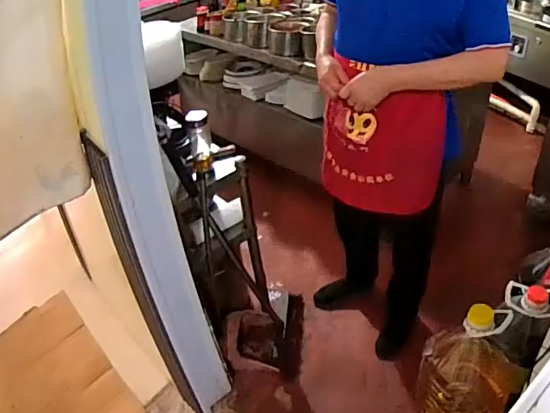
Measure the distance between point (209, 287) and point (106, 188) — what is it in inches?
23.47

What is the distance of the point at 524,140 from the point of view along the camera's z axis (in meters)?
2.48

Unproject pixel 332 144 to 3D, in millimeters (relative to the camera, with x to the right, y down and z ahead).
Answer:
(152, -169, 1359)

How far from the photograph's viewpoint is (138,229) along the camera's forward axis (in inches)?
45.76

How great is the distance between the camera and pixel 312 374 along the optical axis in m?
1.62

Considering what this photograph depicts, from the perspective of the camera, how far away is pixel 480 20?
1.03 m

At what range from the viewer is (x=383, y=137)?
1.25 m

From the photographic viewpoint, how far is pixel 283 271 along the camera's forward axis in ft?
6.68

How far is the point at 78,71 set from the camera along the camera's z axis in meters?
1.06

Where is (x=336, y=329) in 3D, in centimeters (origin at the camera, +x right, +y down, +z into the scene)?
(22.2, 44.4, 176.6)

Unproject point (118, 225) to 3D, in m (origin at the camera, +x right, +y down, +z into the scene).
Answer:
(-0.402, 0.029, 1.215)

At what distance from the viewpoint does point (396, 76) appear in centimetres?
110.3

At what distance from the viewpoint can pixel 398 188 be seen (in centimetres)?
132.3
